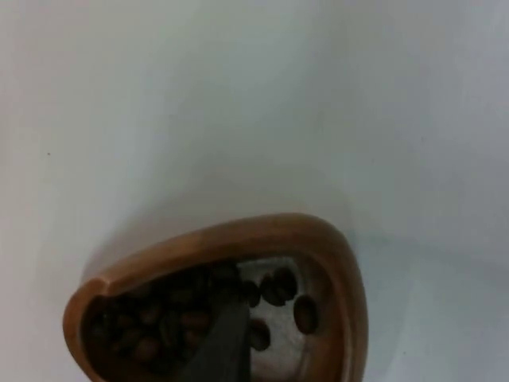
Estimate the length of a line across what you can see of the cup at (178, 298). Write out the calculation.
Real span: about 9.5 cm
Edge pixels: (71, 298), (365, 298)
Span in pixels = 365 - 71 = 294 px
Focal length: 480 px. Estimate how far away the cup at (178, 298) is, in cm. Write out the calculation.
Depth = focal length * real span / span in pixels = 480 * 9.5 / 294 = 15.5 cm
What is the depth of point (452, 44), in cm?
16.1
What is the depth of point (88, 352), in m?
0.159
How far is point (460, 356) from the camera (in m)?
0.171
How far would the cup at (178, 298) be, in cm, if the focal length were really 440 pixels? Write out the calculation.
Depth = focal length * real span / span in pixels = 440 * 9.5 / 294 = 14.2 cm
